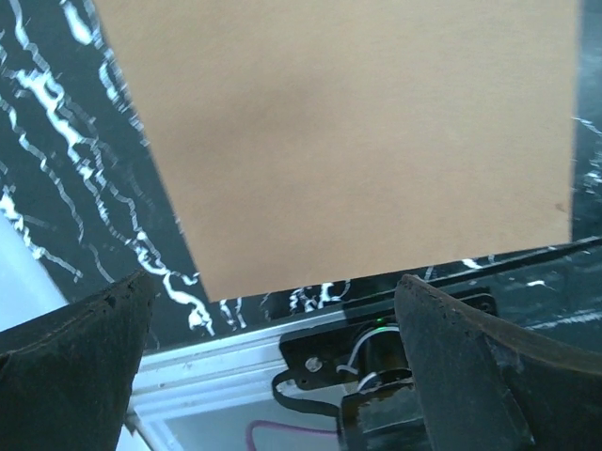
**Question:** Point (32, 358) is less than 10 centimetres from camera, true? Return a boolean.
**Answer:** true

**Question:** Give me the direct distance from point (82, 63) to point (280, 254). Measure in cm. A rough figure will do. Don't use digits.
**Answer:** twenty-one centimetres

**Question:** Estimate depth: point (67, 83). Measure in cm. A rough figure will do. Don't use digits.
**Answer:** twenty-nine centimetres

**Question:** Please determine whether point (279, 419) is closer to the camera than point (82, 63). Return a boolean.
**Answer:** false

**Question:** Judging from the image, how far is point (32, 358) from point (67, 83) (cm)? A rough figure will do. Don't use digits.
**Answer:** twenty-nine centimetres

